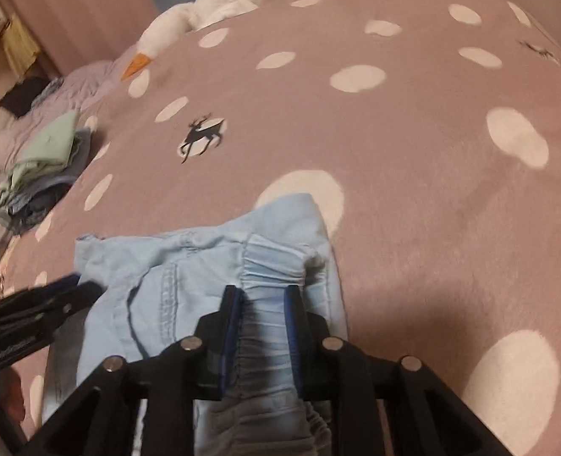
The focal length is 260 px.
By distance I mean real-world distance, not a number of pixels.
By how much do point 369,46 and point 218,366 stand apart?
39.2 centimetres

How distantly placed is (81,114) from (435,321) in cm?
81.1

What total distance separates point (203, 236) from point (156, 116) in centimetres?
37.3

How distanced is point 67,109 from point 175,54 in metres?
0.72

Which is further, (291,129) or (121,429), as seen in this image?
(291,129)

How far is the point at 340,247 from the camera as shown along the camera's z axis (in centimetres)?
14.4

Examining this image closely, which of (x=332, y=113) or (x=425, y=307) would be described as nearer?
(x=425, y=307)

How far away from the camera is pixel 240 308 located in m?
0.11

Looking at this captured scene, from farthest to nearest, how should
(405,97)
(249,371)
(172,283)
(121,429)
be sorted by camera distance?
1. (405,97)
2. (172,283)
3. (249,371)
4. (121,429)

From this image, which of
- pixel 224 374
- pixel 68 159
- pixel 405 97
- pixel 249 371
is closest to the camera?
pixel 224 374

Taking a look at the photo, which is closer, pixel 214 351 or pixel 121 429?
pixel 121 429

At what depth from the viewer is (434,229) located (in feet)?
0.42

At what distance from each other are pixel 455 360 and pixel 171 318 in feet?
0.48

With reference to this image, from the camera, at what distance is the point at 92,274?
0.560ft

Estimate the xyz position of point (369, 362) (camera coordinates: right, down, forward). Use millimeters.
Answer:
(30, 44, 74)

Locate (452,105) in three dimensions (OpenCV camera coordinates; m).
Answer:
(0.154, -0.107, 0.174)

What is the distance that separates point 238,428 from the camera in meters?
0.09

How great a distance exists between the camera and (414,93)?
0.20m

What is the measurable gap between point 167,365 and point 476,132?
23.6 cm

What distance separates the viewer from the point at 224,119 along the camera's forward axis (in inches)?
11.35

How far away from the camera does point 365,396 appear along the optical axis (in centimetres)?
5.6

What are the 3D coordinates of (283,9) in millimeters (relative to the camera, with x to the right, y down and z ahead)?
(13, -415, 365)

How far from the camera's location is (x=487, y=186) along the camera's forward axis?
12.6 cm
